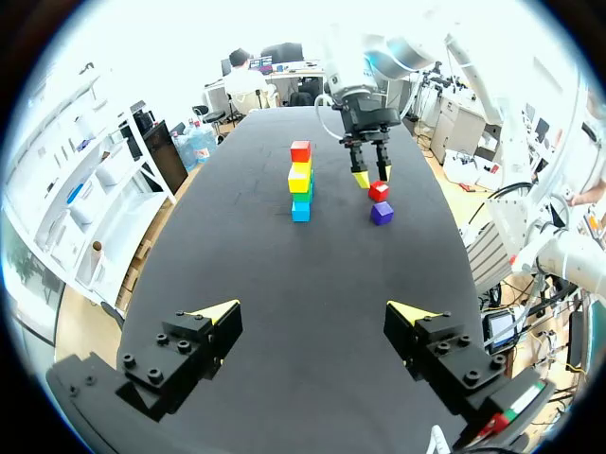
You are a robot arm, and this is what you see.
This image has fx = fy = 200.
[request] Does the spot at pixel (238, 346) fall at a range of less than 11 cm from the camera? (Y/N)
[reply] N.
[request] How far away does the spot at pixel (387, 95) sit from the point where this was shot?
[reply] 213.0 cm.
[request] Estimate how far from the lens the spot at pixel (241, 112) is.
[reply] 191.8 cm.
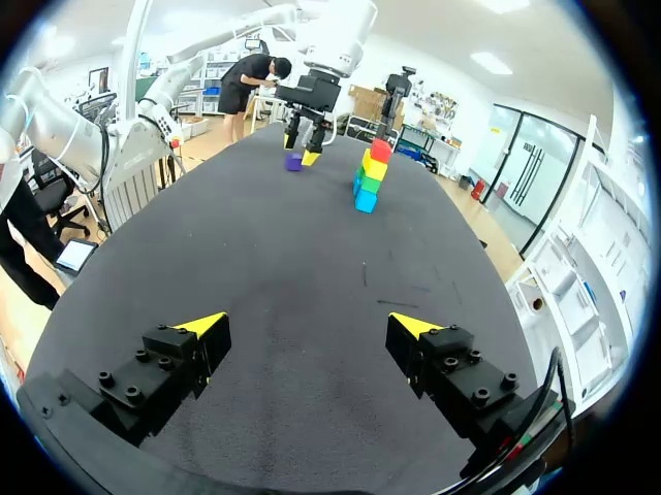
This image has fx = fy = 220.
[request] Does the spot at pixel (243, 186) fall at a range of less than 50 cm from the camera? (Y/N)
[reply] Y.
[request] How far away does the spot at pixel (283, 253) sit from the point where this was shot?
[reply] 26.2 cm.
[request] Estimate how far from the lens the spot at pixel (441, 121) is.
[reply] 337.8 cm.
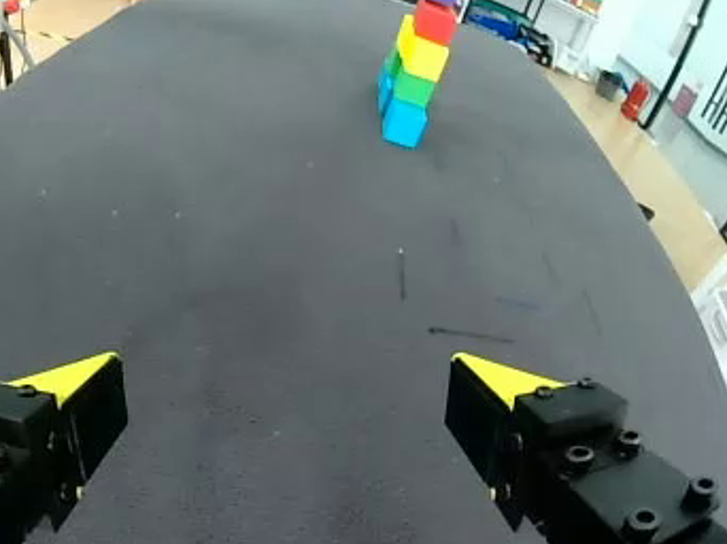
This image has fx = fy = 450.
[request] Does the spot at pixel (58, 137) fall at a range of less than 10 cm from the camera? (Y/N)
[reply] N.
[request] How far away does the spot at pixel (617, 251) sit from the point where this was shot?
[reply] 38.1 cm.
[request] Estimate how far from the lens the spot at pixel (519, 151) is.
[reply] 45.1 cm.
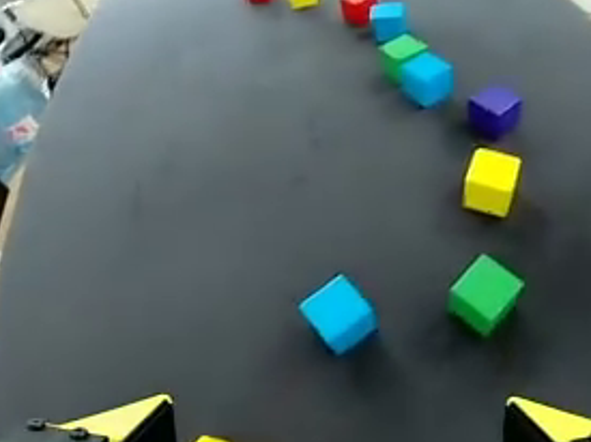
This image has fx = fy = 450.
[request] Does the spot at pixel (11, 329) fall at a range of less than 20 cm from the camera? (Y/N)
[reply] N.
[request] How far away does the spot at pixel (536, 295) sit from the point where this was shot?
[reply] 25.2 cm.
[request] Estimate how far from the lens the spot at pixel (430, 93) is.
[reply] 35.2 cm.
